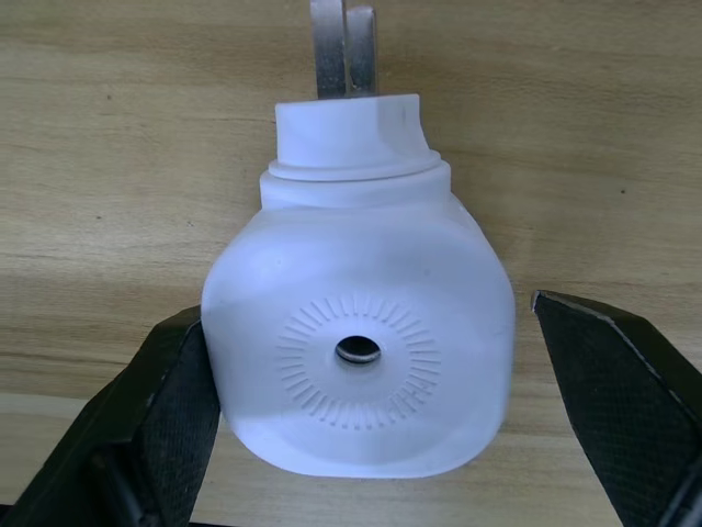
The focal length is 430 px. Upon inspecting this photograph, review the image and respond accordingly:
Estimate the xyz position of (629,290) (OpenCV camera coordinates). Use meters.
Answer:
(0.069, 0.006, 0.106)

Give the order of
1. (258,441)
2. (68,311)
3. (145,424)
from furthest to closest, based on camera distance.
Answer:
(68,311), (258,441), (145,424)

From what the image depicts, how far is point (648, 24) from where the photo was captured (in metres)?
0.085

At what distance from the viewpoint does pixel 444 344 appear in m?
0.077

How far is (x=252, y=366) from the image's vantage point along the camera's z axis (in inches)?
3.13

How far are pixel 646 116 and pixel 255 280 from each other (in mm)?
89

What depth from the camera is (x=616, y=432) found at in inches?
2.80

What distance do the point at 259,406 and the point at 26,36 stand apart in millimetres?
93

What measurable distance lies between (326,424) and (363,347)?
17 mm

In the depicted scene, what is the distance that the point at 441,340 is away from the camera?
3.02 inches

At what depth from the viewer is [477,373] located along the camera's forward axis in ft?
0.266

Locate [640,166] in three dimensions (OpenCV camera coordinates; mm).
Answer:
(64, -22, 95)

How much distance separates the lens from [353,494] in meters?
0.136

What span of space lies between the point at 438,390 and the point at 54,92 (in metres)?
0.105

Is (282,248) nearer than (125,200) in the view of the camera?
Yes

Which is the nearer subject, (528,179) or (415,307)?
(415,307)

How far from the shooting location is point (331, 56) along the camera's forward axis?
0.070 metres

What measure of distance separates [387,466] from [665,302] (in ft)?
0.265

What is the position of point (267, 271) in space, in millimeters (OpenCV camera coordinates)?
(-15, 1, 73)

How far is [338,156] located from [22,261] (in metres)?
0.094

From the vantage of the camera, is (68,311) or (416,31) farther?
(68,311)

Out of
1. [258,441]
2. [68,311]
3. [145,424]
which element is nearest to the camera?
[145,424]

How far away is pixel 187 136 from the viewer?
9.7 cm
